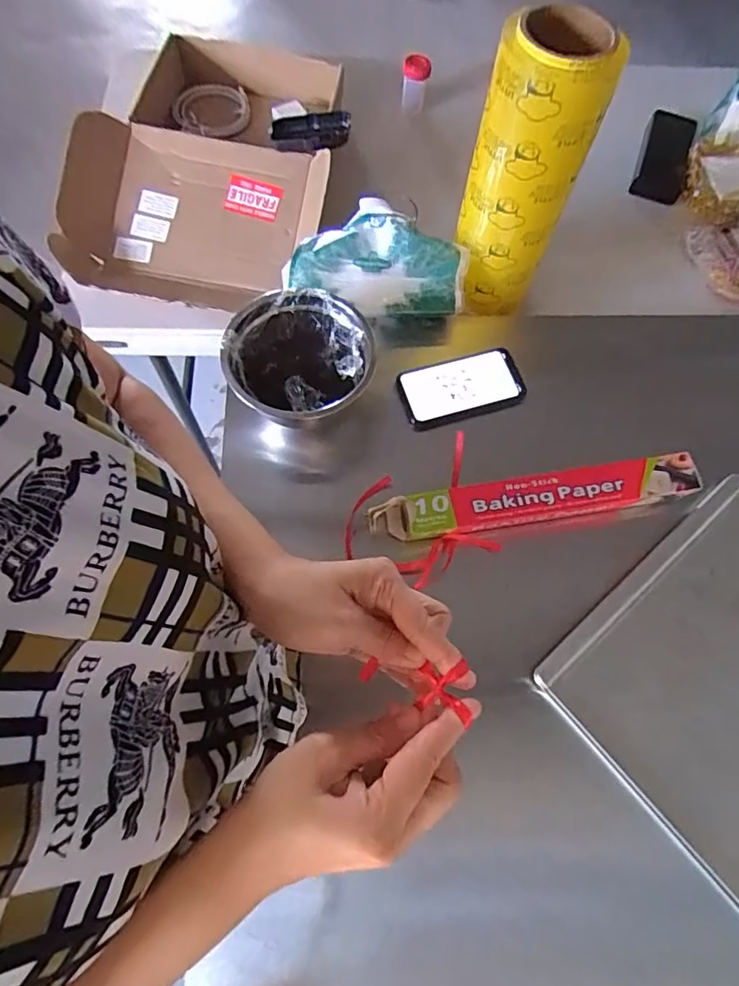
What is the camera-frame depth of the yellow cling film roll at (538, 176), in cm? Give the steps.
Edges: (584, 7), (465, 310)
True size across the view ~ 35.4 cm
Size in the image = sqrt((584 - 465)**2 + (310 - 7)**2) = 326 px
Focal length ~ 530 px
Distance from the camera = focal length * true size / size in the image = 530 * 35.4 / 326 = 57.6 cm
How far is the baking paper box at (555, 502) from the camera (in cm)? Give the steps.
Edges: (369, 525), (700, 474)
True size across the view ~ 35.0 cm
Size in the image = sqrt((700 - 369)**2 + (525 - 474)**2) = 335 px
Distance from the camera = focal length * true size / size in the image = 530 * 35.0 / 335 = 55.4 cm
